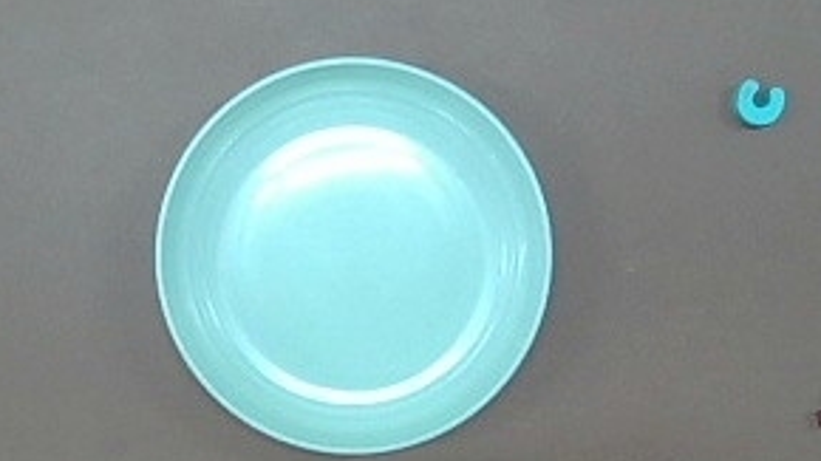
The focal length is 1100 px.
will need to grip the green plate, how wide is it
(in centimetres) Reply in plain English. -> The real width of the green plate is roughly 19.6 cm.
